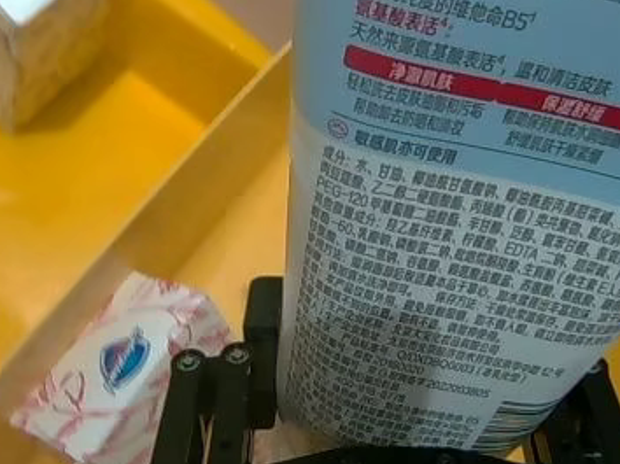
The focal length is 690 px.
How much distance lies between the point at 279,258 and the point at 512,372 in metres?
0.247

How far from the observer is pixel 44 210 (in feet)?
1.058

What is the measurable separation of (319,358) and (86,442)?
0.117m

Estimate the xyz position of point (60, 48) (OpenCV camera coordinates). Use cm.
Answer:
(-10.6, -7.8, 29.0)

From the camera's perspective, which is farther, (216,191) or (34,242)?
(34,242)

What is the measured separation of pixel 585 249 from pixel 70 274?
0.883 ft

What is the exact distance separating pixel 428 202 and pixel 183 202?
6.94 inches

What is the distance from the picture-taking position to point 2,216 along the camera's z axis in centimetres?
31.7

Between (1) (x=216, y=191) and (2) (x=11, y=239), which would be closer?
(1) (x=216, y=191)

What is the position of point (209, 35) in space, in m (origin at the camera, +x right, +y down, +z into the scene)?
(-0.045, -0.087, 0.302)

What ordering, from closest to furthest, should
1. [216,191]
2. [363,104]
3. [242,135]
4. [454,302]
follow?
[363,104] → [454,302] → [242,135] → [216,191]

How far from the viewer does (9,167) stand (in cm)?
32.4

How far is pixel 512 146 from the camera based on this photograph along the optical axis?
0.078m

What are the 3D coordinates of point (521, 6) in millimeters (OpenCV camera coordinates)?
(21, -23, 66)

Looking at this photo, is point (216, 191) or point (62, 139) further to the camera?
point (62, 139)

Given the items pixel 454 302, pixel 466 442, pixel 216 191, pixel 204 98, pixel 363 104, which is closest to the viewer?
pixel 363 104

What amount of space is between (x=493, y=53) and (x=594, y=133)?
1.6cm

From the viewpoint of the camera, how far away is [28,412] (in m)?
0.214

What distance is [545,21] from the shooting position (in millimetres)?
67

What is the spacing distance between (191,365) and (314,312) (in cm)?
5.3

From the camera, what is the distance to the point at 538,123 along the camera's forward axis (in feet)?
0.248

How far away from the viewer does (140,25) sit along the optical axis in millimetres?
322

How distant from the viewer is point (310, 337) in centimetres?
11.4
